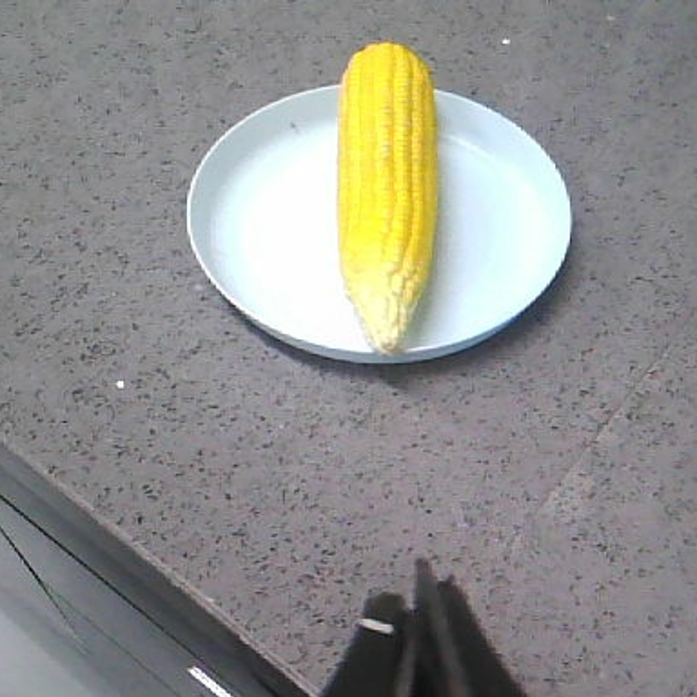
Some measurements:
The real-world width of the corn is close to 5 centimeters.
Relative to the camera, the corn sits at a depth of 40 centimeters.
The plate sits 46 centimeters from the camera.
